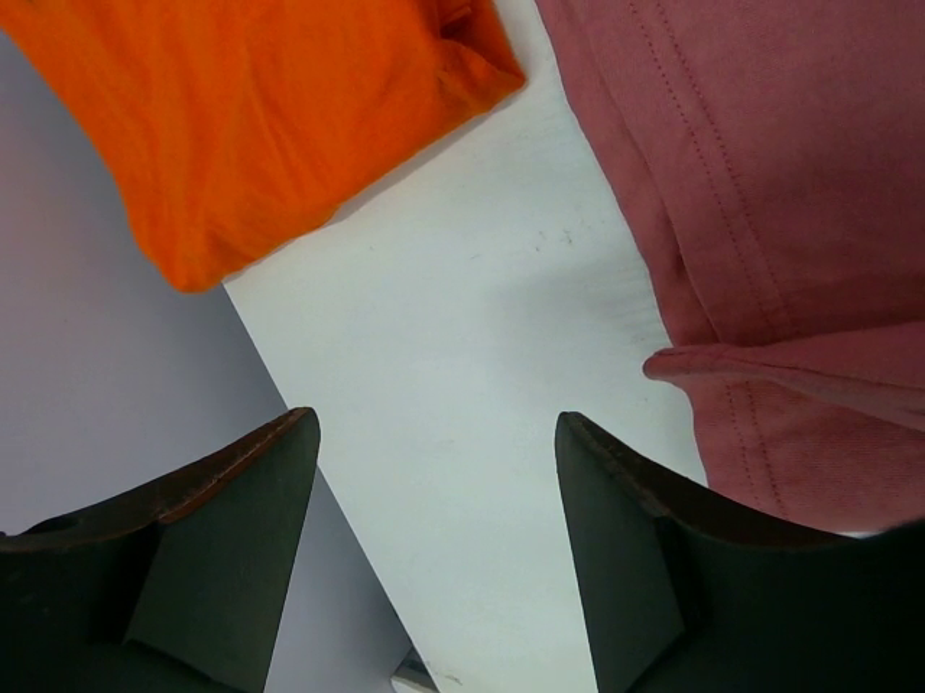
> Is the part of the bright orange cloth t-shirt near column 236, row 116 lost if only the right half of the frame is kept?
Yes
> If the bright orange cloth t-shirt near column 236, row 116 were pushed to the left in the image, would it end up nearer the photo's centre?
No
